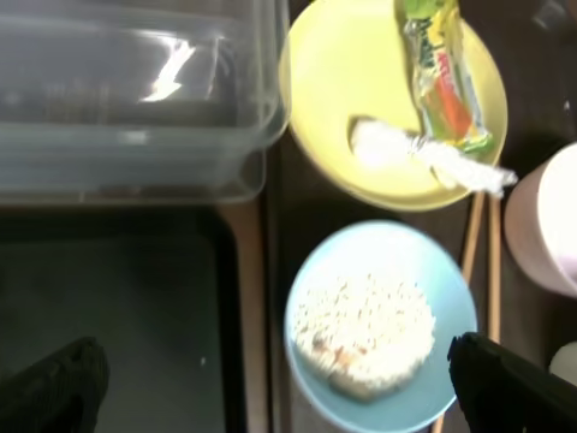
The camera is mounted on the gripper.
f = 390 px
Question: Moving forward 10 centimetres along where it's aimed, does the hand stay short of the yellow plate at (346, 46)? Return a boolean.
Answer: True

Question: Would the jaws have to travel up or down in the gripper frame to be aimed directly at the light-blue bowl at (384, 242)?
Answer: Go down.

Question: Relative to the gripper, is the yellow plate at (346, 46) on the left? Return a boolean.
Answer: False

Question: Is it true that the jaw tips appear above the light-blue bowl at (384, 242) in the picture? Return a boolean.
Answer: False.

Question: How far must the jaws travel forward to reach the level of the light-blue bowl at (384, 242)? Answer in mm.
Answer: Something like 154 millimetres.

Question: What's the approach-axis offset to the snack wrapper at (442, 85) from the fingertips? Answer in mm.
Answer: The snack wrapper at (442, 85) is 249 millimetres ahead.

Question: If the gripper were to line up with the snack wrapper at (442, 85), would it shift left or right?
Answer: Going by the photo, right.

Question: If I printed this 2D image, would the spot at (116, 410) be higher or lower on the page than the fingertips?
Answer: In the 2D image, the spot at (116, 410) appears lower than the fingertips.

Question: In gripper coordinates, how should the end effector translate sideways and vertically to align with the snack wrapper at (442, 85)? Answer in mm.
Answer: Move 131 millimetres to the right and 30 millimetres up.

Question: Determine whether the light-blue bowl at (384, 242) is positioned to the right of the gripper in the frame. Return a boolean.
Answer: True

